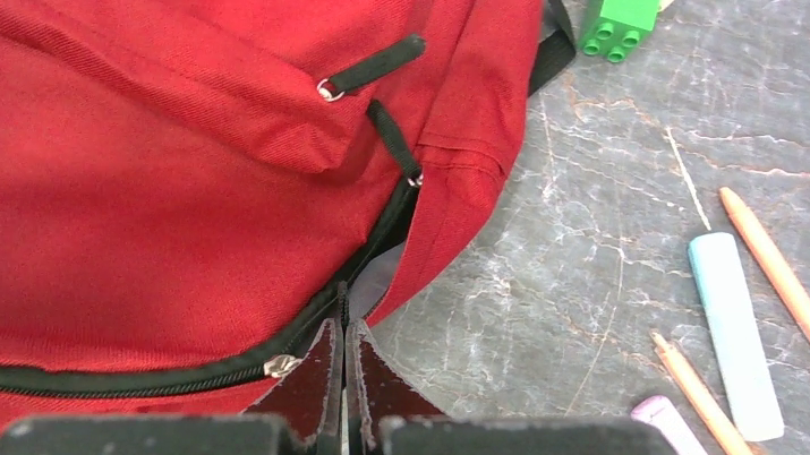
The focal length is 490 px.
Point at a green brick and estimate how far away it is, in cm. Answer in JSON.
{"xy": [619, 22], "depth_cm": 28.4}
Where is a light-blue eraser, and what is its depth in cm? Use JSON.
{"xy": [715, 259], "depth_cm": 28.1}
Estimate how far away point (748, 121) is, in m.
0.31
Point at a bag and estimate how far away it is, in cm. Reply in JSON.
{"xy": [161, 161], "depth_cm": 22.6}
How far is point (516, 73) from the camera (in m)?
0.24
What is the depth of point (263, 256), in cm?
21.4
